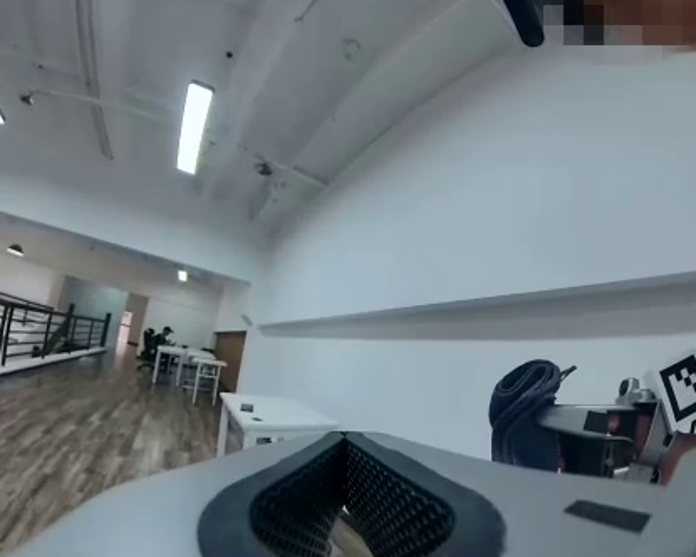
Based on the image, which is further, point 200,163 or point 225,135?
point 200,163

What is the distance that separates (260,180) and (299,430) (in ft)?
10.664

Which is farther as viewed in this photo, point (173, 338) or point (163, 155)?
point (173, 338)

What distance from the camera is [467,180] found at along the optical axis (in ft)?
4.212

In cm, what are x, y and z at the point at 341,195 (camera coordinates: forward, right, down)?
(255.1, -6.6, -85.2)

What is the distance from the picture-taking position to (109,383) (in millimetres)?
3253

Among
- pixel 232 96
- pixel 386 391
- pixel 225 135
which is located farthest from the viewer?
pixel 225 135

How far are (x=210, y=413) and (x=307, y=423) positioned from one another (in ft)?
10.211

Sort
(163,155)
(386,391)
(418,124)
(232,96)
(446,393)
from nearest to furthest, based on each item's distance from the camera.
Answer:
(446,393) → (386,391) → (418,124) → (232,96) → (163,155)

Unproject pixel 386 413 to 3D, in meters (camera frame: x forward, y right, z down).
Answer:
(1.415, 0.244, 0.831)

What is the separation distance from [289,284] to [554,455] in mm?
2964

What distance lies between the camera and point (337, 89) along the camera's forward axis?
6.765ft

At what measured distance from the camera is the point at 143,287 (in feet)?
17.546

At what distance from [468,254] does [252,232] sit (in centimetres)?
377.4

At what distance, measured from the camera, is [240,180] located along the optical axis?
11.267ft

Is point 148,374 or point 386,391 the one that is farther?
point 148,374

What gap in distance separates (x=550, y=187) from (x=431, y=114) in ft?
3.926

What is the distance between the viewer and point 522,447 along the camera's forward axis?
0.193 m

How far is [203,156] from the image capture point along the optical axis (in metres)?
2.970

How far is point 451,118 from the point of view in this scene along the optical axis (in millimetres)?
1521

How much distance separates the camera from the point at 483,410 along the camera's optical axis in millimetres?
974

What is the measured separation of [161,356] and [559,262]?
25.182 ft

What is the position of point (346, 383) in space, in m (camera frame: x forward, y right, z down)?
(1.826, -0.011, 0.803)
